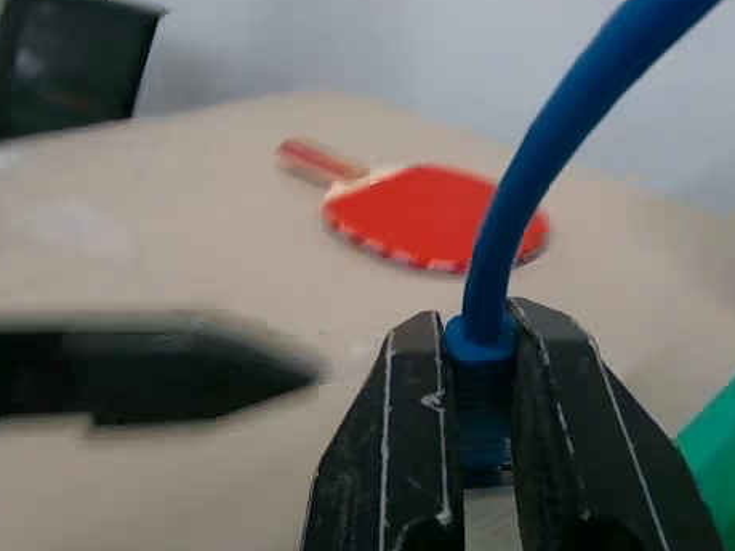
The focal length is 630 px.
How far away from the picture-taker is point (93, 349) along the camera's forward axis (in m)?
0.139

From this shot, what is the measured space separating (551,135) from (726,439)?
0.437 feet

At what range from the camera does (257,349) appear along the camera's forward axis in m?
0.145

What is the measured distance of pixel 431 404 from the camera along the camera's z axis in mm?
71

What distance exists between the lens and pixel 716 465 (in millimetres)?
160

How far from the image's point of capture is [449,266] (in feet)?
1.272

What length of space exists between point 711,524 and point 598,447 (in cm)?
1.2

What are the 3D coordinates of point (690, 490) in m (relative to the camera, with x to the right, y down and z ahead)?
(0.032, 0.021, 0.060)

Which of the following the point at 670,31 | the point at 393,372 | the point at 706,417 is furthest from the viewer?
the point at 706,417

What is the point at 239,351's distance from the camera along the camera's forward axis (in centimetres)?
14.3

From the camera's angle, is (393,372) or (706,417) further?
(706,417)

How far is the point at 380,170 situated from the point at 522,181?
0.442m

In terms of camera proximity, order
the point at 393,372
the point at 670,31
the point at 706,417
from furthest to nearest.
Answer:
the point at 706,417 → the point at 393,372 → the point at 670,31

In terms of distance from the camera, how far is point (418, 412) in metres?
0.070

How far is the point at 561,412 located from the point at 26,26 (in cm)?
111.5

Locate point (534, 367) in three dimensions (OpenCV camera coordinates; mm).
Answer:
(20, 11, 76)

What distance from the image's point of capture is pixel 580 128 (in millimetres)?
65

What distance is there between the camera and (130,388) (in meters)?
0.141

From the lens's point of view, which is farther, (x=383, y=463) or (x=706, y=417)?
(x=706, y=417)

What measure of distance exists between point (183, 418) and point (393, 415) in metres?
0.085

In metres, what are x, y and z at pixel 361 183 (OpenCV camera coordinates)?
(-0.003, -0.071, 0.489)
